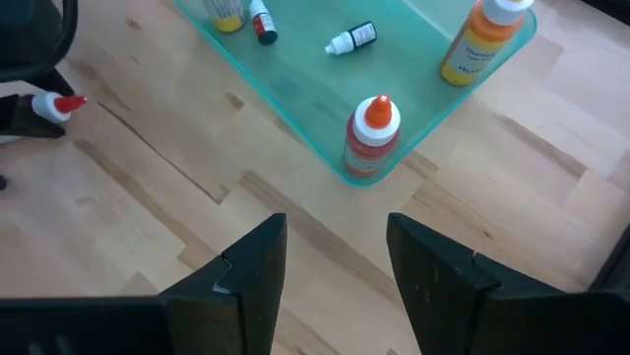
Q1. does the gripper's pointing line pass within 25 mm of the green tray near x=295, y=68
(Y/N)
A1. N.

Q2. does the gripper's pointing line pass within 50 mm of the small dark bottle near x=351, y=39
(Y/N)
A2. N.

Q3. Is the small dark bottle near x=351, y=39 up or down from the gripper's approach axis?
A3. Up.

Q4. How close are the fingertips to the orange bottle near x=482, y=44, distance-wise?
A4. About 198 mm.

